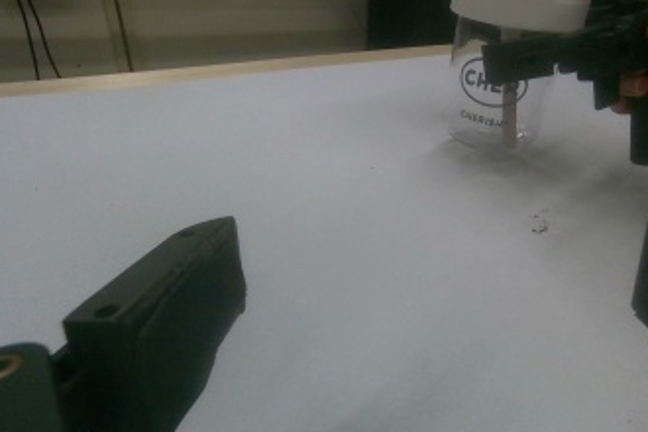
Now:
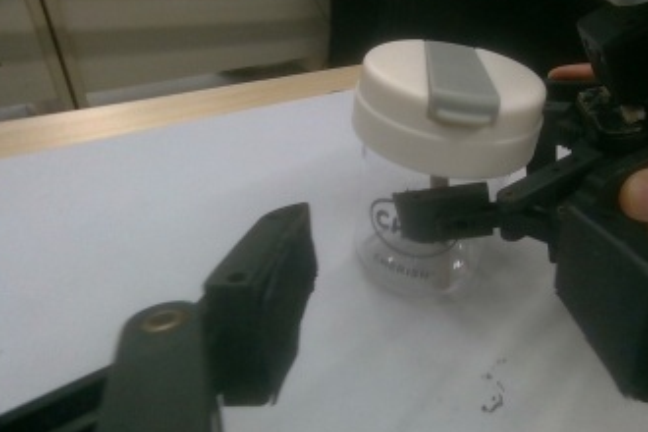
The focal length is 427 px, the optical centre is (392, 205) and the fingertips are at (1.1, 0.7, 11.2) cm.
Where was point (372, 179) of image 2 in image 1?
[463, 48]
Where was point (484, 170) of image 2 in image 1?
[550, 24]
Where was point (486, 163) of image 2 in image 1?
[550, 18]
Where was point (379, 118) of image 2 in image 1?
out of view
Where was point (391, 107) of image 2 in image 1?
out of view
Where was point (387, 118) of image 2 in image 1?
out of view
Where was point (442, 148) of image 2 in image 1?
[519, 4]
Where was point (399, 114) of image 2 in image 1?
out of view
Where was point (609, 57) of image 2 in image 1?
out of view
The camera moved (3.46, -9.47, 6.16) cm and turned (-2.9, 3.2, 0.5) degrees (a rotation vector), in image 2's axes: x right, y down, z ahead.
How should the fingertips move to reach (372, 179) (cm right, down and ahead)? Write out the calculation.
In image 1: (463, 48)
Lens distortion: small
Corrected for the turn = (463, 48) rotated by (2.9, -3.2, -0.5) degrees = (438, 24)
Disparity in y = 24 - 179 = -155 px
Pixels from centre = 24 - 205 = -181 px
Depth = (focal length * move down - pixels from centre * move ahead) / disparity = (427 * (-9.47) - (-181) * 6.16) / (-155) = (-4043.69 - (-1114.96)) / (-155) = -2928.73 / (-155) = 18.9 cm
Right of the camera = (x - centre x) * depth / focal length = (372 - 392) * 18.9 / 427 = -0.9 cm
Down from the camera = (y - centre y) * depth / focal length = (179 - 205) * 18.9 / 427 = -1.2 cm
Offset = (right, down, depth) - fingertips = (-0.9, -1.2, 18.9) - (1.1, 0.7, 11.2) = (-2.0, -1.9, 7.7) cm
Between the fingers? no
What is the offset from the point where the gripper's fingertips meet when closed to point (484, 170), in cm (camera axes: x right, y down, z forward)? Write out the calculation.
In image 1: (550, 24)
Lens distortion: small
Corrected for the turn = (550, 24) rotated by (2.9, -3.2, -0.5) degrees = (525, 0)
Disparity in y = 0 - 170 = -170 px
Pixels from centre = 0 - 205 = -205 px
Depth = (focal length * move down - pixels from centre * move ahead) / disparity = (427 * (-9.47) - (-205) * 6.16) / (-170) = (-4043.69 - (-1262.8)) / (-170) = -2780.89 / (-170) = 16.4 cm
Right of the camera = (x - centre x) * depth / focal length = (484 - 392) * 16.4 / 427 = 3.5 cm
Down from the camera = (y - centre y) * depth / focal length = (170 - 205) * 16.4 / 427 = -1.3 cm
Offset = (right, down, depth) - fingertips = (3.5, -1.3, 16.4) - (1.1, 0.7, 11.2) = (2.4, -2.0, 5.2) cm
Between the fingers? no
